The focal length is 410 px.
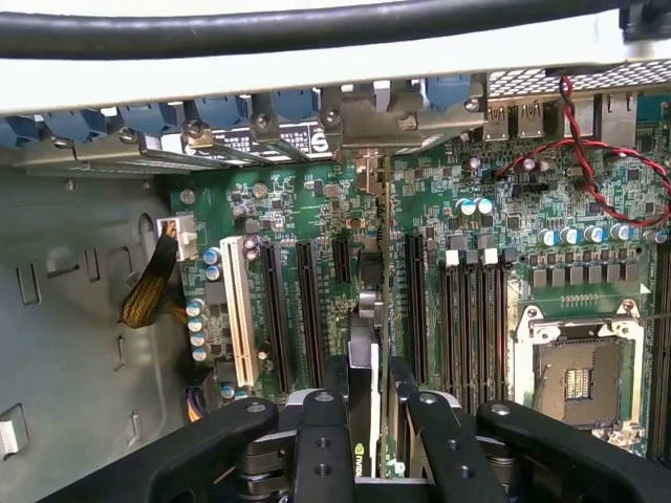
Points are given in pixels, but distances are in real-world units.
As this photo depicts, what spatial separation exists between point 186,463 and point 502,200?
20.6 centimetres

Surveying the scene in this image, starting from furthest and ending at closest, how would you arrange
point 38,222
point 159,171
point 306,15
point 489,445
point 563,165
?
1. point 563,165
2. point 159,171
3. point 38,222
4. point 489,445
5. point 306,15

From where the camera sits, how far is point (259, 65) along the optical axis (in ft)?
0.25

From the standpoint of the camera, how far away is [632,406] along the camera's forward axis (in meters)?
0.25

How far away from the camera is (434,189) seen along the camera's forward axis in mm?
230

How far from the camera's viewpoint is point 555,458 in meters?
0.09

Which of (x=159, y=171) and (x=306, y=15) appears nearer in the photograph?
(x=306, y=15)

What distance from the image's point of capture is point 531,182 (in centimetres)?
22.5

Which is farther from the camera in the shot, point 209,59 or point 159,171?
point 159,171

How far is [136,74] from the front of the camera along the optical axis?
0.08 metres

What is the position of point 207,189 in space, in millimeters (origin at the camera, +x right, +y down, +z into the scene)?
(-72, -38, 233)

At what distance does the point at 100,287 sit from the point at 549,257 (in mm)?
232

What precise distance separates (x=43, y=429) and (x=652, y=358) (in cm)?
30.8

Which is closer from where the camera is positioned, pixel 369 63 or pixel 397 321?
pixel 369 63

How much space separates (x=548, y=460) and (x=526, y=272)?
16.5cm

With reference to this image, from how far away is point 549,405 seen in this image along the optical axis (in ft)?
0.81

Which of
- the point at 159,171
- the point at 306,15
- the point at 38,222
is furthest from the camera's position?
the point at 159,171

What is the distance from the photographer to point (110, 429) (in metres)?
0.18

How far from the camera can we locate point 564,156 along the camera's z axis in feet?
0.74

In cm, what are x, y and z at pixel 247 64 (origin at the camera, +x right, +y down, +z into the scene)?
(-1.6, -3.6, 7.7)

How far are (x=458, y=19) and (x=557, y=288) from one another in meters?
0.20

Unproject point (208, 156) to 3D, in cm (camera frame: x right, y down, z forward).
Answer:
(-5.2, -4.1, 16.9)

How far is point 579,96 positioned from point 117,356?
24.6cm
